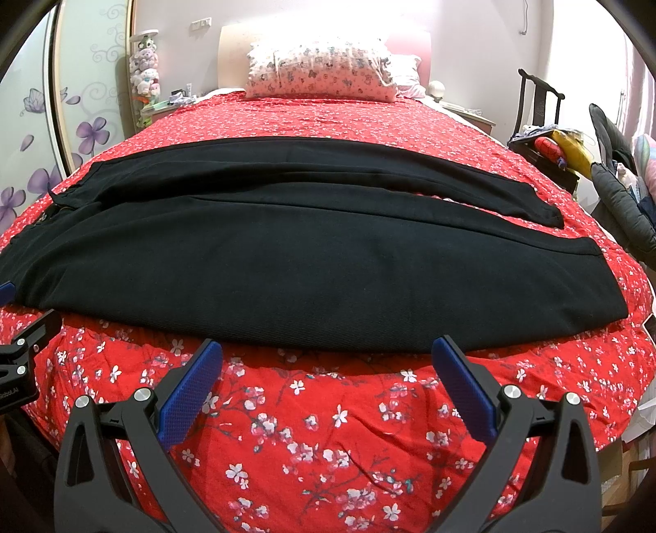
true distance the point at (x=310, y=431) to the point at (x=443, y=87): 2.088 m
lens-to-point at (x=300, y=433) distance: 0.098 m
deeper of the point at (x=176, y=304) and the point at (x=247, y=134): the point at (x=247, y=134)
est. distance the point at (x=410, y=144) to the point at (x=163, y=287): 0.503 m
